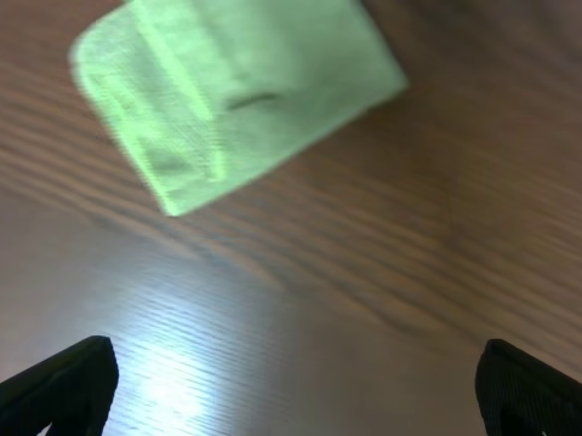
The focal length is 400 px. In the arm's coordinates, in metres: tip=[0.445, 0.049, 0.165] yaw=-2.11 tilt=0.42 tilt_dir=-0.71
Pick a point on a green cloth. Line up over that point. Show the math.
Green cloth: pixel (221, 80)
Going straight down, the gripper lands at: (272, 256)
Error right in the image ≈ -0.031 m
Error up in the image ≈ 0.108 m
Image right, in the arm's axes = (cos(yaw), sin(yaw)) = (cos(-2.11), sin(-2.11)) = (-0.513, -0.858)
Image up, in the arm's axes = (-sin(yaw), cos(yaw)) = (0.858, -0.513)
Move = error right × image right + error up × image up = -0.031 × (-0.513, -0.858) + 0.108 × (0.858, -0.513) = (0.109, -0.029) m
Goal = tip + move = (0.445, 0.049) + (0.109, -0.029) = (0.554, 0.020) m
Length of the move = √(0.109² + (-0.029)²) = 0.113 m
Lined up before moving (within 0.02 m)? 0.113 ≥ 0.02, so no
